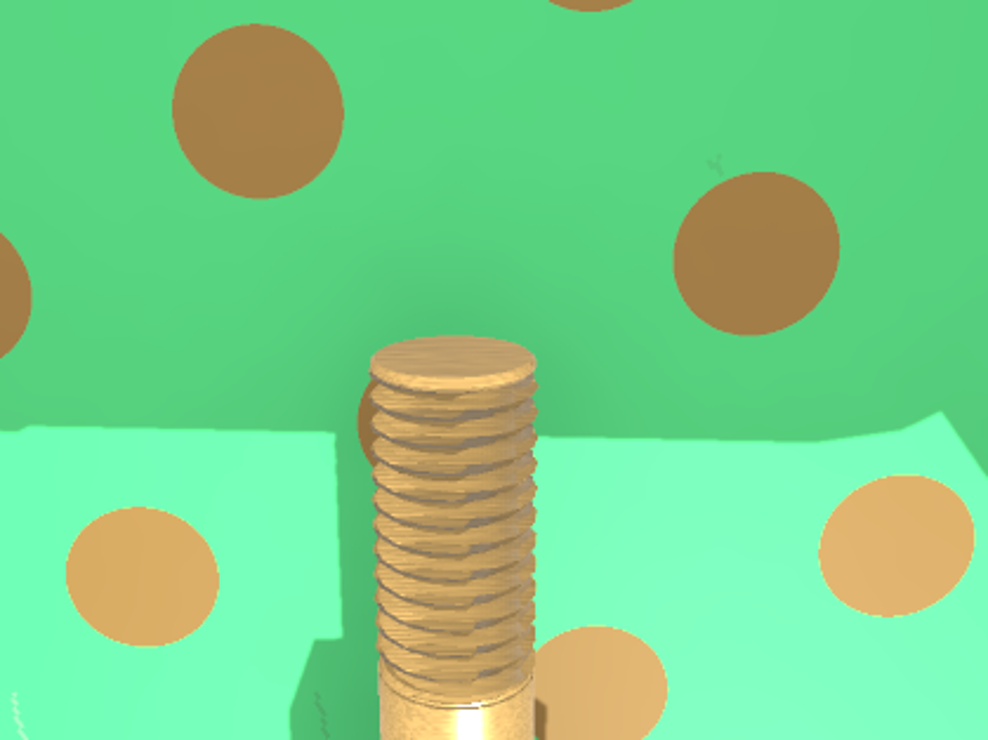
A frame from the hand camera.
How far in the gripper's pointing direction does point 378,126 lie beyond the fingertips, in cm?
2.0 cm
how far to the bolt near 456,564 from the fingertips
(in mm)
14 mm
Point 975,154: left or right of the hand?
right
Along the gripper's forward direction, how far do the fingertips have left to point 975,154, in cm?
1.9 cm
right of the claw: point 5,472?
no
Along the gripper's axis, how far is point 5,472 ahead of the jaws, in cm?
1.6 cm
